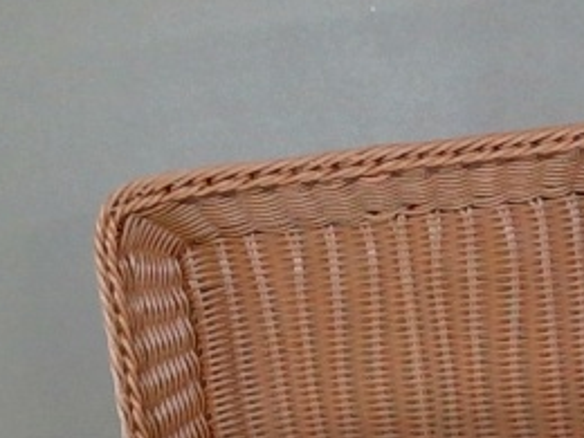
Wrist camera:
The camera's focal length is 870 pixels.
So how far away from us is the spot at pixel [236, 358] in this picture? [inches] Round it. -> 22
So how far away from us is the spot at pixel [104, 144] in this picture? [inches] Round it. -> 22
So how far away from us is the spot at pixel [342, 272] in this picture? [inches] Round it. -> 21
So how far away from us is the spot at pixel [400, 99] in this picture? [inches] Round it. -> 21
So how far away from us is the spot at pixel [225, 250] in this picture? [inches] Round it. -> 21
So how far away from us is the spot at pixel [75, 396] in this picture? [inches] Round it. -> 23
